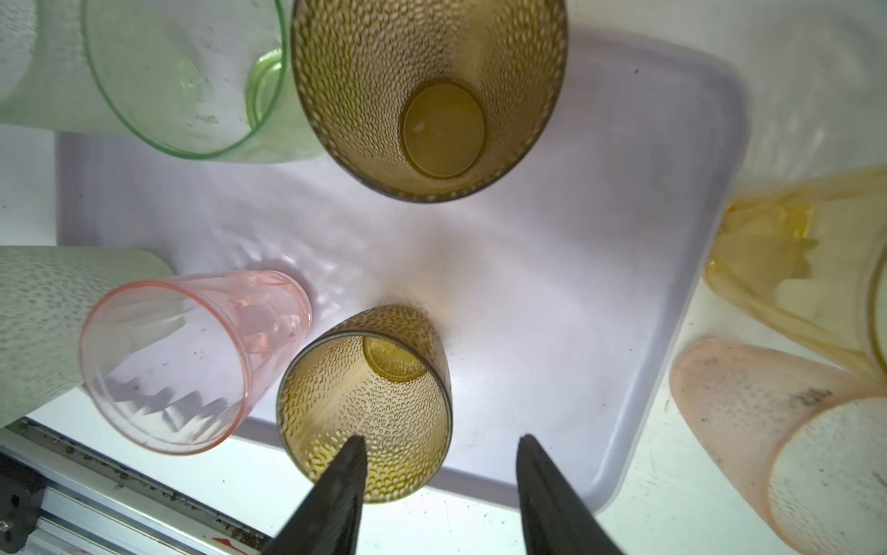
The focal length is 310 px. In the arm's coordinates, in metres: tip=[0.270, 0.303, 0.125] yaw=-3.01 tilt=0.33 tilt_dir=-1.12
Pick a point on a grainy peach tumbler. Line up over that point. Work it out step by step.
Grainy peach tumbler: pixel (744, 408)
Going straight down, the gripper lands at: (446, 395)
Error right in the picture ≈ 0.134 m
Error up in the picture ≈ -0.015 m
Picture right, in the arm's axes = (cos(yaw), sin(yaw)) = (cos(-3.01), sin(-3.01)) = (-0.991, -0.131)
Picture up, in the arm's axes = (-sin(yaw), cos(yaw)) = (0.131, -0.991)
Move = error right × picture right + error up × picture up = 0.134 × (-0.991, -0.131) + (-0.015) × (0.131, -0.991) = (-0.135, -0.003) m
Target = tip + move = (0.270, 0.303) + (-0.135, -0.003) = (0.135, 0.300) m
Length of the move = √((-0.135)² + (-0.003)²) = 0.135 m
Lined up to begin with (within 0.02 m)? 0.135 ≥ 0.02, so no
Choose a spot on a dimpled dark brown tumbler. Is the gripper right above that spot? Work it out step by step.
Dimpled dark brown tumbler: pixel (365, 408)
Going straight down, the gripper lands at: (446, 395)
Error right in the picture ≈ -0.050 m
Error up in the picture ≈ -0.034 m
Picture right, in the arm's axes = (cos(yaw), sin(yaw)) = (cos(-3.01), sin(-3.01)) = (-0.991, -0.131)
Picture up, in the arm's axes = (-sin(yaw), cos(yaw)) = (0.131, -0.991)
Move = error right × picture right + error up × picture up = -0.050 × (-0.991, -0.131) + (-0.034) × (0.131, -0.991) = (0.045, 0.040) m
Target = tip + move = (0.270, 0.303) + (0.045, 0.040) = (0.315, 0.343) m
Length of the move = √(0.045² + 0.040²) = 0.060 m
Lined up (within 0.02 m)? 0.060 ≥ 0.02, so no
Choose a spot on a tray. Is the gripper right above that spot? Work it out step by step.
Tray: pixel (599, 241)
Going straight down, the gripper lands at: (446, 395)
Error right in the picture ≈ 0.084 m
Error up in the picture ≈ 0.053 m
Picture right, in the arm's axes = (cos(yaw), sin(yaw)) = (cos(-3.01), sin(-3.01)) = (-0.991, -0.131)
Picture up, in the arm's axes = (-sin(yaw), cos(yaw)) = (0.131, -0.991)
Move = error right × picture right + error up × picture up = 0.084 × (-0.991, -0.131) + 0.053 × (0.131, -0.991) = (-0.076, -0.064) m
Target = tip + move = (0.270, 0.303) + (-0.076, -0.064) = (0.194, 0.239) m
Length of the move = √((-0.076)² + (-0.064)²) = 0.099 m
Lined up (within 0.02 m)? 0.099 ≥ 0.02, so no
